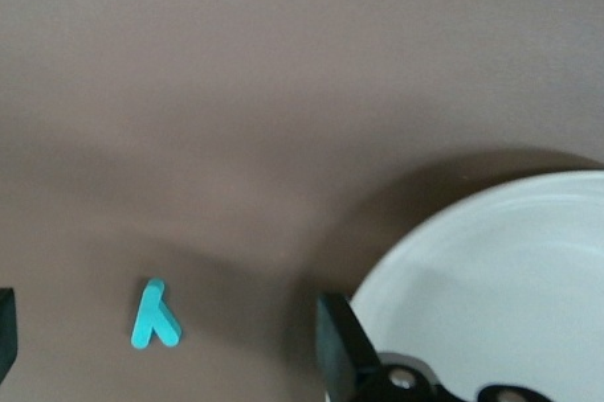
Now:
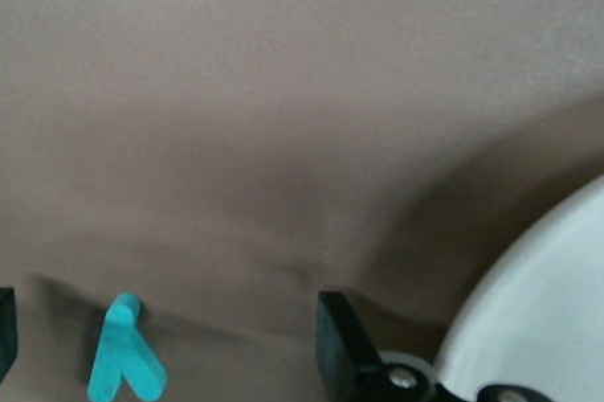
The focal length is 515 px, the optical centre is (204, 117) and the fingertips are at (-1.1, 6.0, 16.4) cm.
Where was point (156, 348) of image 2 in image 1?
[174, 312]
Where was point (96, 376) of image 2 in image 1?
[136, 329]
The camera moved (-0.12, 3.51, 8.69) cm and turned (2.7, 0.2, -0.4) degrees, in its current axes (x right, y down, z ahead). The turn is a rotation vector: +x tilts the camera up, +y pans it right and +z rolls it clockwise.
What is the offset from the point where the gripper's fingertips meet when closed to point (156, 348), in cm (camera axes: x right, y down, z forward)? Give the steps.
Same point in image 1: (174, 312)
Lens distortion: small
With the camera's turn undone = (174, 312) rotated by (-2.7, -0.2, 0.4) degrees = (170, 340)
Parallax in x = 170 - 156 = 14 px
Pixels from centre = 170 - 204 = -34 px
Depth = (focal length * move right - pixels from centre * move ahead) / parallax = (515 * (-0.12) - (-34) * 8.69) / 14 = (-61.8 - (-295.46)) / 14 = 233.66 / 14 = 16.7 cm
Right of the camera: about -1.6 cm
Down from the camera: about 7.6 cm
From the fingertips = (right, down, depth) - fingertips = (-1.6, 7.6, 16.7) - (-1.1, 6.0, 16.4) = (-0.5, 1.6, 0.3) cm
If I closed now, would that point be between the fingertips? maybe
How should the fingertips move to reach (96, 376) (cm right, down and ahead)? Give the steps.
Same point in image 1: (136, 329)
Lens distortion: small
With the camera's turn undone = (136, 329) rotated by (-2.7, -0.2, 0.4) degrees = (131, 358)
Parallax in x = 131 - 96 = 35 px
Pixels from centre = 131 - 204 = -73 px
Depth = (focal length * move right - pixels from centre * move ahead) / parallax = (515 * (-0.12) - (-73) * 8.69) / 35 = (-61.8 - (-634.37)) / 35 = 572.57 / 35 = 16.4 cm
Right of the camera = (x - centre x) * depth / focal length = (96 - 204) * 16.4 / 515 = -3.4 cm
Down from the camera = (y - centre y) * depth / focal length = (376 - 117) * 16.4 / 515 = 8.2 cm
From the fingertips = (right, down, depth) - fingertips = (-3.4, 8.2, 16.4) - (-1.1, 6.0, 16.4) = (-2.3, 2.2, 0.0) cm
If I closed now, would that point be between the fingertips? no
